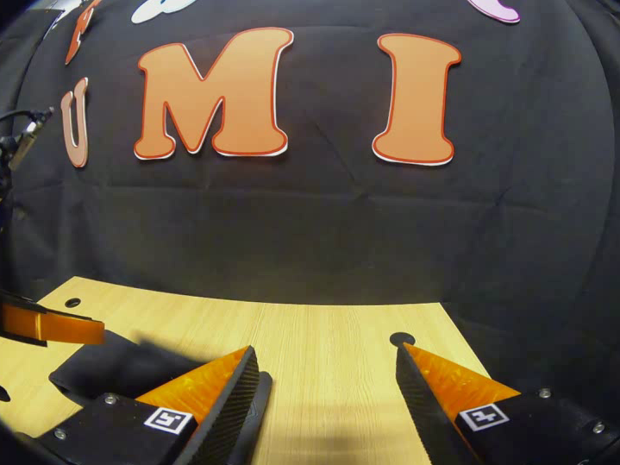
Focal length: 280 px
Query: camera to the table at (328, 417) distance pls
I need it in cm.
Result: 32.0 centimetres
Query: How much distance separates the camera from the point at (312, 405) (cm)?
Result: 34.4 centimetres
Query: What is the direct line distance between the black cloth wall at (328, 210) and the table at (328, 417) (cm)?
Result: 41.0 centimetres
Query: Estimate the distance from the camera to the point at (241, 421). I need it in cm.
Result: 9.9 centimetres
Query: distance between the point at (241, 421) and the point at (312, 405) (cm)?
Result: 31.5 centimetres
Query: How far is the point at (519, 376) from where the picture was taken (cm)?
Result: 49.4 centimetres
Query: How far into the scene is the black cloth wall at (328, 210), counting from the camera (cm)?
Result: 52.7 centimetres
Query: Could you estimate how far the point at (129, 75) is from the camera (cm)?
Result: 44.7 centimetres
